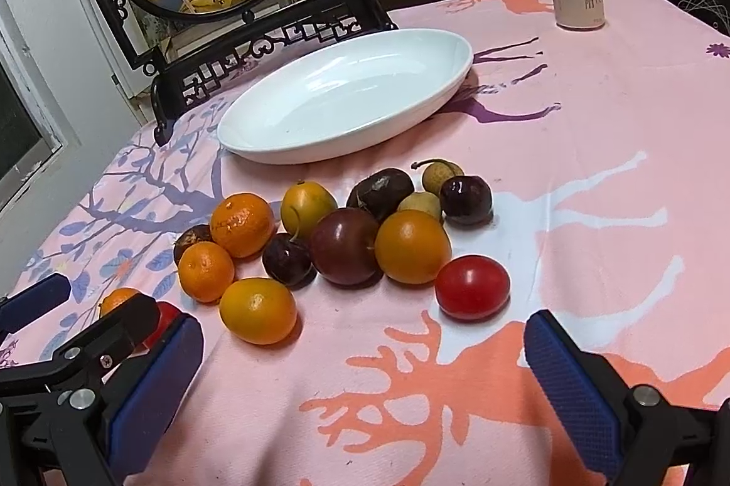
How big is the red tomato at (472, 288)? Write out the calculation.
Actual size ≈ 2.8 cm
Edge pixels: (472, 255), (472, 320)
Size in pixels = 320 − 255 = 65 px
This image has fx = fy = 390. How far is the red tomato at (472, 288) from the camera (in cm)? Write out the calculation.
Distance = focal length × actual size ÷ size in pixels = 390 × 2.8 ÷ 65 = 16.8 cm
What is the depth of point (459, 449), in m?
0.122
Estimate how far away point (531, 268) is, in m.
0.174
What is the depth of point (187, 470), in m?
0.140
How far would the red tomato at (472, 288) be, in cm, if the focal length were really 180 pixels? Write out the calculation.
Distance = focal length × actual size ÷ size in pixels = 180 × 2.8 ÷ 65 = 7.8 cm
